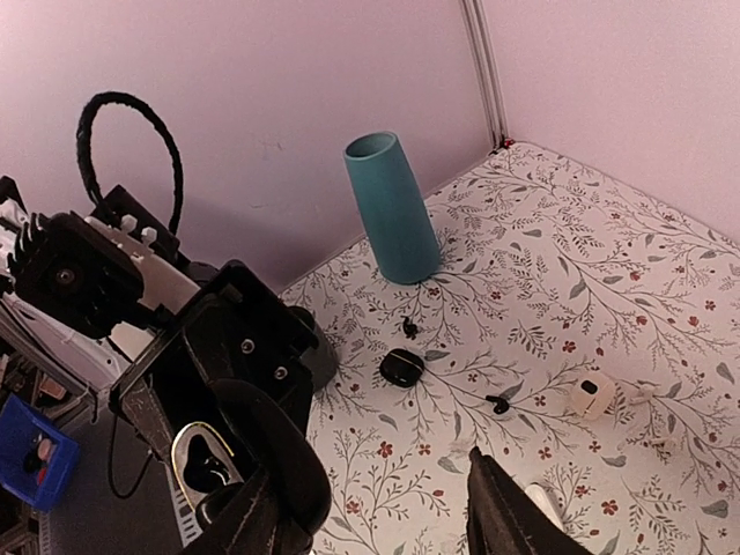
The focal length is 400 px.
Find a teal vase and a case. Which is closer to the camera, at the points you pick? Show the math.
Teal vase: pixel (393, 208), depth ≈ 49.8 cm
Case: pixel (199, 463), depth ≈ 10.4 cm
Compare the depths: 10.4 < 49.8
Answer: case
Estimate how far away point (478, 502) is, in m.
0.087
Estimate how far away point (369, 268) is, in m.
0.642
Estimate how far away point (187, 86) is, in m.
0.491
